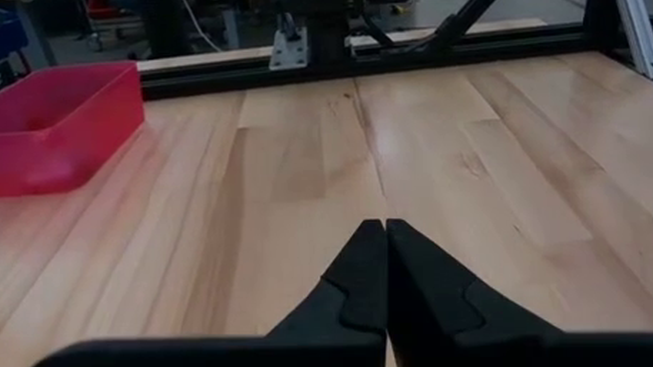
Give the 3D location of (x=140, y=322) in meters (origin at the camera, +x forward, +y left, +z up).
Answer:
(0.293, 0.114, -0.085)

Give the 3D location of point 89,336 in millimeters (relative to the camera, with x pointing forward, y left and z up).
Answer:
(289, 143, -92)

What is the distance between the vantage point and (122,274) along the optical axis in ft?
1.09

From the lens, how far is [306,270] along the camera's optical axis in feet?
1.03

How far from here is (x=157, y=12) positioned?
1536mm

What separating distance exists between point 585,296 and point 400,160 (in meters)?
0.19

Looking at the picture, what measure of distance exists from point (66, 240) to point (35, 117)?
246 millimetres

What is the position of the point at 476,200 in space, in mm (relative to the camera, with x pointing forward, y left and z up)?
(356, -117, -13)

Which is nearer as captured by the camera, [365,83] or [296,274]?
[296,274]

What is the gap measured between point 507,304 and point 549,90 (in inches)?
20.19

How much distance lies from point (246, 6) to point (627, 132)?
365 mm

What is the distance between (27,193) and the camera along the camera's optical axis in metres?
0.44

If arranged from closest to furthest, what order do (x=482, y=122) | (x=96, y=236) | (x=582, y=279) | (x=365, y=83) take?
(x=582, y=279), (x=96, y=236), (x=482, y=122), (x=365, y=83)

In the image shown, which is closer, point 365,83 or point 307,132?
point 307,132

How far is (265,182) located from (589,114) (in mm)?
330

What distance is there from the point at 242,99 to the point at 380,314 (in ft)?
1.79

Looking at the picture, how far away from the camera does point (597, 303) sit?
10.31 inches

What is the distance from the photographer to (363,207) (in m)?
0.37

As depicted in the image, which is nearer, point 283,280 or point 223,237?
point 283,280

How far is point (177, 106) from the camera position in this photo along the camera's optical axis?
23.15 inches

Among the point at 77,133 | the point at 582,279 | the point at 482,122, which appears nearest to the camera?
the point at 582,279

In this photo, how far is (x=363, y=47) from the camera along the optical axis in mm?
627

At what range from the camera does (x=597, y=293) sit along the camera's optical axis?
0.27m
